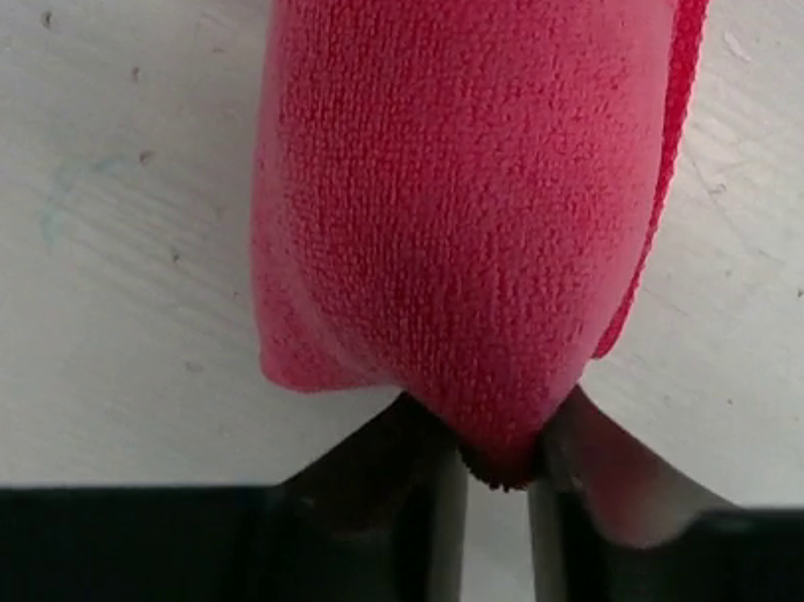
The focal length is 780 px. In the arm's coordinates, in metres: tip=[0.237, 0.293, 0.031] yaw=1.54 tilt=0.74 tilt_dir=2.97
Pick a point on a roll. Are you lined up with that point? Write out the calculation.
Roll: at (458, 117)
Where the gripper would land if it went straight down: (495, 361)
Gap right in the picture ~ -0.010 m
Gap up in the picture ~ 0.044 m
Picture right, in the arm's axes = (cos(yaw), sin(yaw)) = (cos(1.54), sin(1.54)) = (0.031, 1.000)
Picture up, in the arm's axes = (-sin(yaw), cos(yaw)) = (-1.000, 0.031)
Move = gap right * picture right + gap up * picture up = -0.010 * (0.031, 1.000) + 0.044 * (-1.000, 0.031) = (-0.044, -0.009) m
Goal = tip + move = (0.237, 0.293) + (-0.044, -0.009) = (0.193, 0.284) m
Distance to move = sqrt((-0.044)**2 + (-0.009)**2) = 0.045 m
Lined up (within 0.02 m)? 0.045 >= 0.02, so no
